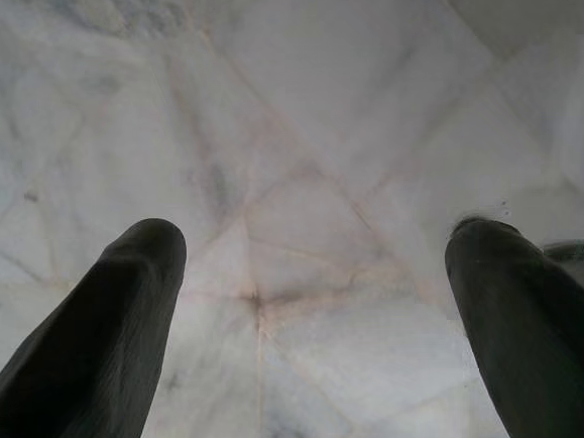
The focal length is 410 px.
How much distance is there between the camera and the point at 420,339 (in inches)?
23.68

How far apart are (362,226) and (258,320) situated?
0.223 meters

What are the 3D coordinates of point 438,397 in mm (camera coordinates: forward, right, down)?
(601, 218, 266)

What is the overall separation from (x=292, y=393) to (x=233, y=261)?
22.9 centimetres

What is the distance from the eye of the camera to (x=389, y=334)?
0.609 meters

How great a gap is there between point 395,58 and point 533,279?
1.963 ft

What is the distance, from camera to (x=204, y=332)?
66.9 cm

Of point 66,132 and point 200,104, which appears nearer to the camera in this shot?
point 200,104

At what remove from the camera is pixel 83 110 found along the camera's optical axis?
0.716 m

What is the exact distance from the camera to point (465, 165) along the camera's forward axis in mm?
579

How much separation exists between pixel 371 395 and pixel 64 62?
2.580 ft

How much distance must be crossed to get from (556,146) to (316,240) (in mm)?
360

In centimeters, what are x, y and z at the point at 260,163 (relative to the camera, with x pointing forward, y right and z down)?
(63.6, -4.9, -8.6)

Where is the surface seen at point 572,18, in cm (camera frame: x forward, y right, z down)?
(56.3, 39.0, -27.9)

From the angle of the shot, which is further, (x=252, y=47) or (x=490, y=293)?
(x=252, y=47)

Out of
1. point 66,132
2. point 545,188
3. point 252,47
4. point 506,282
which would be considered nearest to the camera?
point 506,282

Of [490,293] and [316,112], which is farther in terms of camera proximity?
[316,112]

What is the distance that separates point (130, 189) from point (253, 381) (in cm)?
38.1

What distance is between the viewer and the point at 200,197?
65.6 cm

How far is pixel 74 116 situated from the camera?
0.723 m

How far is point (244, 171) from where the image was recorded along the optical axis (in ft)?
2.103

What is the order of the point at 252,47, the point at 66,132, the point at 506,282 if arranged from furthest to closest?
1. the point at 66,132
2. the point at 252,47
3. the point at 506,282

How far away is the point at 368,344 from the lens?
0.615m
